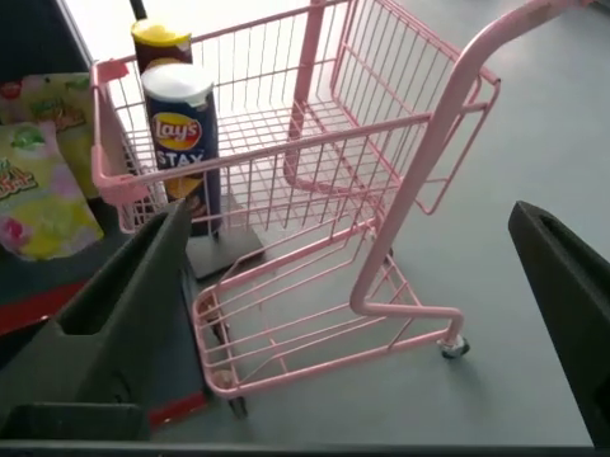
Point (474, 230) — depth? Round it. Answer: ~136cm
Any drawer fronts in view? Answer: no
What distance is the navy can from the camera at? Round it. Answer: ~43cm
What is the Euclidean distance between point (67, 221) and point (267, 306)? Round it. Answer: ~65cm
